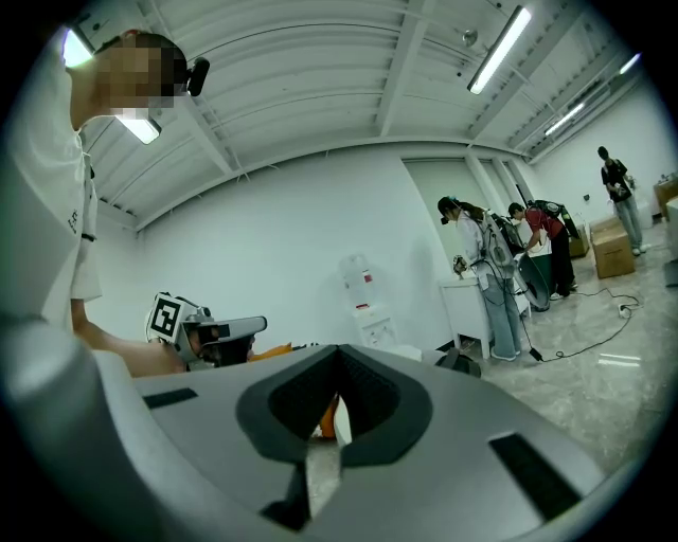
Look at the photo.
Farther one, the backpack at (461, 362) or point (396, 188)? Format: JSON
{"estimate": "point (396, 188)"}
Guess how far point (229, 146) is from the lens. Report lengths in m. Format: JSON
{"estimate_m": 1.34}
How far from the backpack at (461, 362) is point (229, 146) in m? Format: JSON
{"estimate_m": 2.88}
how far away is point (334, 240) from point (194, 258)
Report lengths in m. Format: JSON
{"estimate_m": 1.74}
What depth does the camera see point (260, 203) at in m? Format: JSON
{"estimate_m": 1.68}
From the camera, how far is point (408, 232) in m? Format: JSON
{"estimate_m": 1.70}
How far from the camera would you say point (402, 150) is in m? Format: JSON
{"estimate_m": 1.90}
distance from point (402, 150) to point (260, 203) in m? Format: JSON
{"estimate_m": 2.06}
